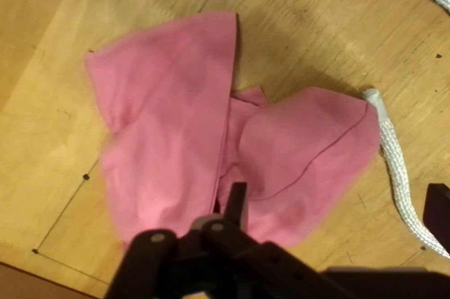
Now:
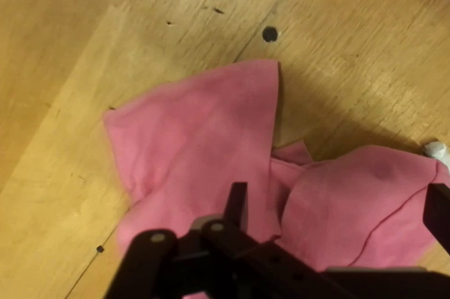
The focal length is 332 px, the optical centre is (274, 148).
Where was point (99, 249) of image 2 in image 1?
[85, 177]
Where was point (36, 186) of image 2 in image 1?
[27, 120]
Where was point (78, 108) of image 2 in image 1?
[61, 50]
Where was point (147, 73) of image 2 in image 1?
[121, 20]
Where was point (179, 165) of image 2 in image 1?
[151, 101]
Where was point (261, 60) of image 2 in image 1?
[222, 12]
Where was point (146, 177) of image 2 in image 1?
[124, 113]
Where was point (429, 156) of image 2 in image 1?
[363, 99]
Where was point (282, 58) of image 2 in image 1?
[240, 10]
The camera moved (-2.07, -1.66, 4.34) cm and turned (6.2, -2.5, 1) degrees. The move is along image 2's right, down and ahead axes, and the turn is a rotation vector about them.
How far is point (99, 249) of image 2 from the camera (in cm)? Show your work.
In image 1: (85, 177)
Lens distortion: small
With the camera's turn undone = (85, 177) rotated by (-6.2, 2.5, -1) degrees = (102, 216)
Parallax in y = 216 - 249 = -33 px
Pixels from centre = 216 - 148 = 68 px
Depth = (focal length · move down - pixels from centre · move ahead) / parallax = (332 · (-1.66) - 68 · 4.34) / (-33) = (-551.12 - 295.12) / (-33) = -846.24 / (-33) = 25.6 cm
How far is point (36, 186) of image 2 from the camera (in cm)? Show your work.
In image 1: (27, 120)
Lens distortion: small
With the camera's turn undone = (27, 120) rotated by (-6.2, 2.5, -1) degrees = (49, 160)
Parallax in y = 160 - 186 = -26 px
Pixels from centre = 160 - 148 = 12 px
Depth = (focal length · move down - pixels from centre · move ahead) / parallax = (332 · (-1.66) - 12 · 4.34) / (-26) = (-551.12 - 52.08) / (-26) = -603.2 / (-26) = 23.2 cm
